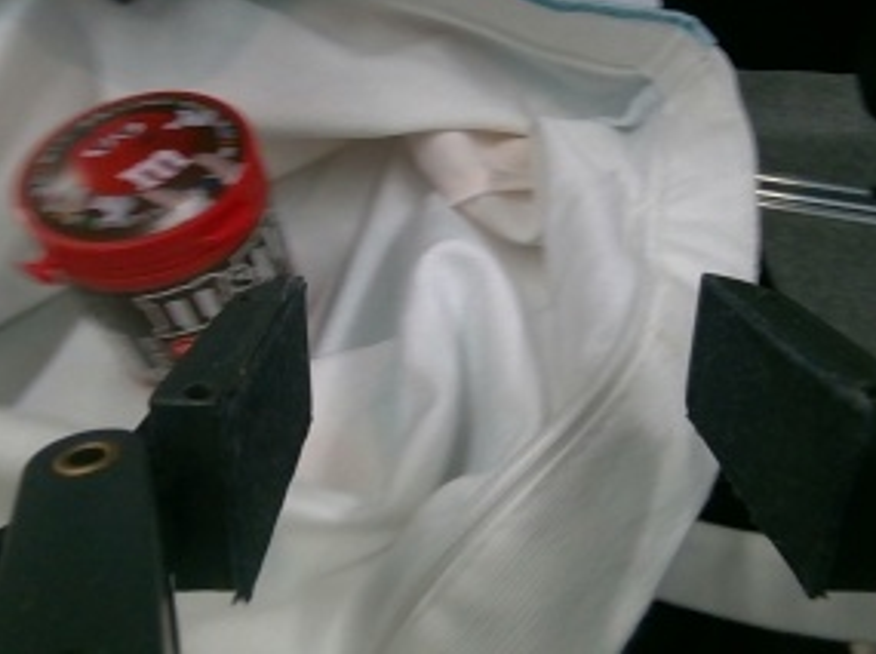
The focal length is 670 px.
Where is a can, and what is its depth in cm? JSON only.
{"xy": [146, 216], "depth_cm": 16.5}
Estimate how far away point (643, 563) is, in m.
0.14
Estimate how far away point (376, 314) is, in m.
0.22
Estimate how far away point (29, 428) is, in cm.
14.1
